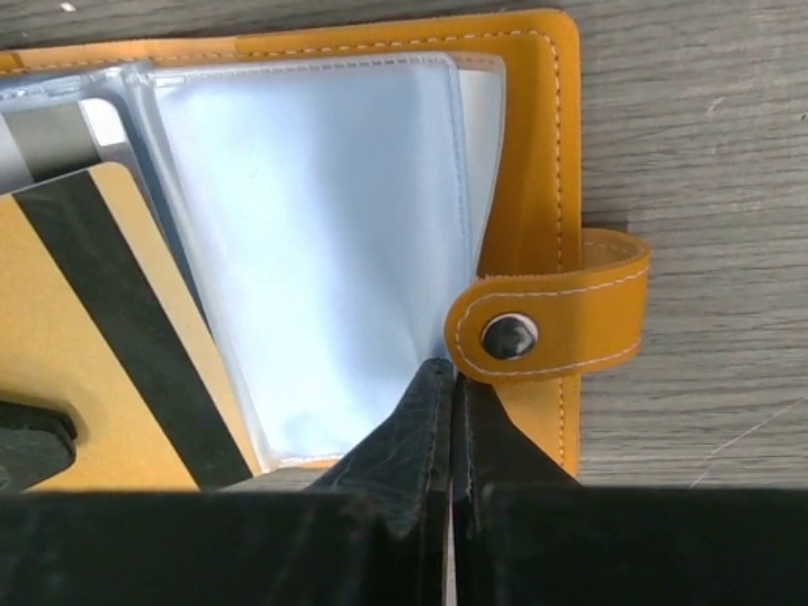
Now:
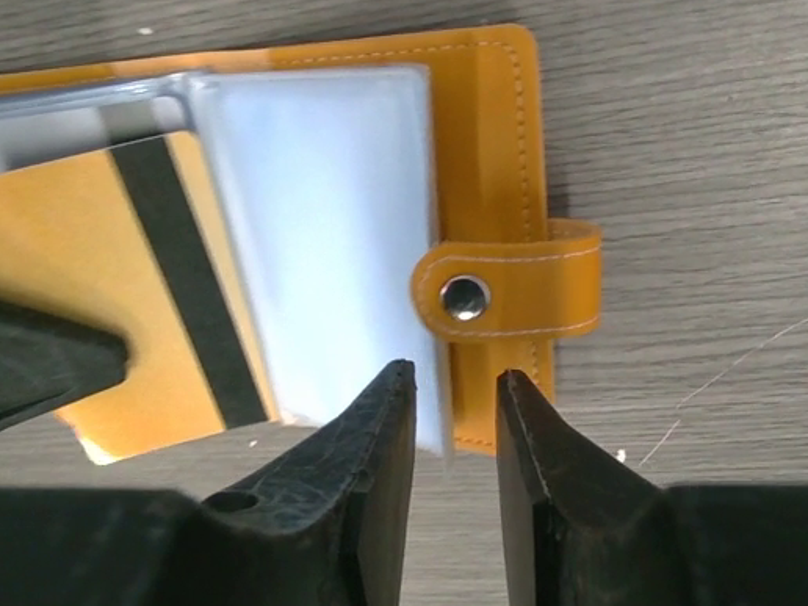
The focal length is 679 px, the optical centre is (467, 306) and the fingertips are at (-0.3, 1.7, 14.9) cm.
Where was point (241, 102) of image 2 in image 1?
[211, 101]
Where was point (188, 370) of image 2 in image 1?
[152, 438]
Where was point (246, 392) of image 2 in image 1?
[224, 451]
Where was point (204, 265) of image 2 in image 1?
[158, 317]
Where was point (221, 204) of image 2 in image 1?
[180, 239]
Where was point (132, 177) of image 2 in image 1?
[53, 224]
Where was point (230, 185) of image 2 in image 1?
[195, 212]
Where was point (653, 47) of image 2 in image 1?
[714, 51]
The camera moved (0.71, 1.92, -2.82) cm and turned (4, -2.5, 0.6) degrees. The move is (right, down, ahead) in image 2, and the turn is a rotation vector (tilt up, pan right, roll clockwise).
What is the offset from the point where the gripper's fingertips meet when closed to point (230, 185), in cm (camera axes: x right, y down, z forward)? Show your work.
Match in image 1: (195, 212)
Lens distortion: small
Without the rotation = (195, 212) rotated by (-4, 2.5, -0.6) degrees = (230, 264)
Disparity in y = 264 - 185 = 79 px
Pixels from centre = 264 - 306 = -42 px
Depth = (focal length * move down - pixels from centre * move ahead) / disparity = (679 * 1.92 - (-42) * (-2.82)) / 79 = (1303.68 - 118.44) / 79 = 1185.24 / 79 = 15.0 cm
Right of the camera = (x - centre x) * depth / focal length = (230 - 467) * 15.0 / 679 = -5.2 cm
Down from the camera = (y - centre y) * depth / focal length = (185 - 306) * 15.0 / 679 = -2.7 cm
Offset = (right, down, depth) - fingertips = (-5.2, -2.7, 15.0) - (-0.3, 1.7, 14.9) = (-4.9, -4.4, 0.1) cm
Would the fingertips close on that exact spot? no
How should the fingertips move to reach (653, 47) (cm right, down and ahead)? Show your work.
Match in image 1: (714, 51)
Lens distortion: small
Without the rotation = (714, 51) rotated by (-4, 2.5, -0.6) degrees = (739, 97)
Disparity in x = 739 - 653 = 86 px
Pixels from centre = 739 - 467 = 272 px
Depth = (focal length * move right - pixels from centre * move ahead) / disparity = (679 * 0.71 - 272 * (-2.82)) / 86 = (482.09 - (-767.04)) / 86 = 1249.13 / 86 = 14.5 cm
Right of the camera = (x - centre x) * depth / focal length = (653 - 467) * 14.5 / 679 = 4.0 cm
Down from the camera = (y - centre y) * depth / focal length = (47 - 306) * 14.5 / 679 = -5.5 cm
Offset = (right, down, depth) - fingertips = (4.0, -5.5, 14.5) - (-0.3, 1.7, 14.9) = (4.3, -7.2, -0.4) cm
Would the fingertips close on that exact spot? no
